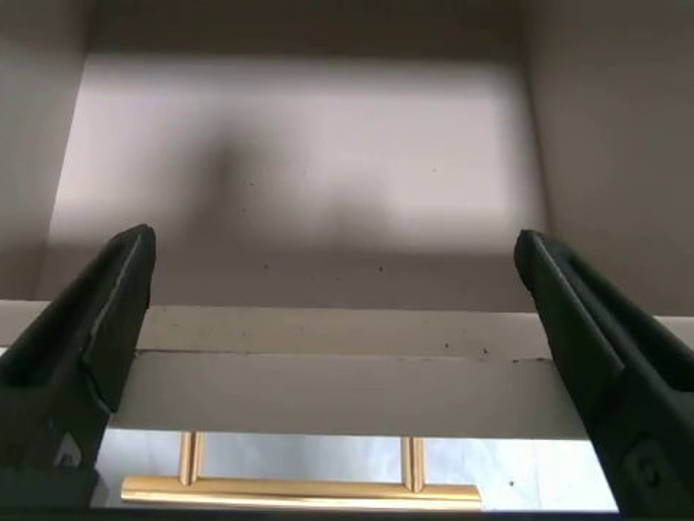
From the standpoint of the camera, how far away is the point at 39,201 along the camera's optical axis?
0.27 m

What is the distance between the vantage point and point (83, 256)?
0.886 feet

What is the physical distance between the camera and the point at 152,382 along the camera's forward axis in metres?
0.12

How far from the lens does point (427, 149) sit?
324mm

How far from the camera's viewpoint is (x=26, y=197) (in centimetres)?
25.1

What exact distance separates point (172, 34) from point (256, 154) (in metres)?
0.12

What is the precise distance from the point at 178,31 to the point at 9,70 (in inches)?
5.19

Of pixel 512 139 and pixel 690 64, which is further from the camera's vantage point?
pixel 512 139

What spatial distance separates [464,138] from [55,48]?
10.56 inches

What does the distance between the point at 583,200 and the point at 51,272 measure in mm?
310

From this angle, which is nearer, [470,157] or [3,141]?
[3,141]

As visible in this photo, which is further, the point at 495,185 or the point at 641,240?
the point at 495,185

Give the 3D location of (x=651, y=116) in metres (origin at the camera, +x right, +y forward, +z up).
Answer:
(0.139, 0.229, 0.066)

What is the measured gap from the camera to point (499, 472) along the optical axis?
63.4 centimetres

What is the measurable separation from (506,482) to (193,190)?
559 millimetres

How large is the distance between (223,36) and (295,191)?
5.17 inches

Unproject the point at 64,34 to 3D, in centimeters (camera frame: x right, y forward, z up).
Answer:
(-18.0, 28.3, 14.4)

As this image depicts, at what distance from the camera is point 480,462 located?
0.65 meters

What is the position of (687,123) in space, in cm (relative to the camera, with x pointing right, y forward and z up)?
(14.0, 20.9, 5.7)

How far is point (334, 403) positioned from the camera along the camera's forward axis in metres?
0.12

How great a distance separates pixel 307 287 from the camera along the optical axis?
0.954 ft
